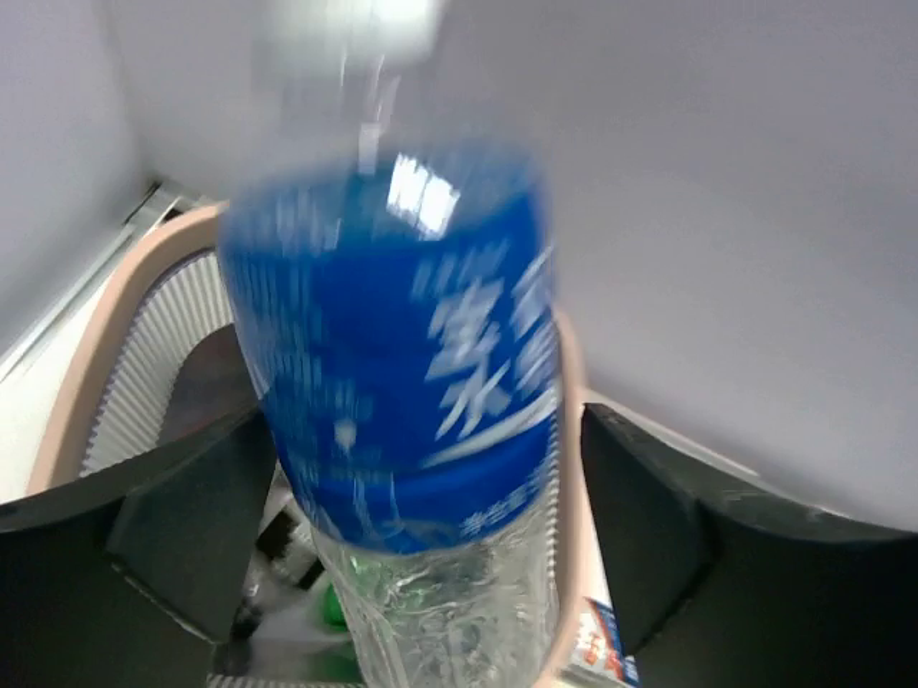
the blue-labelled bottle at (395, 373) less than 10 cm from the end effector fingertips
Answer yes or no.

Yes.

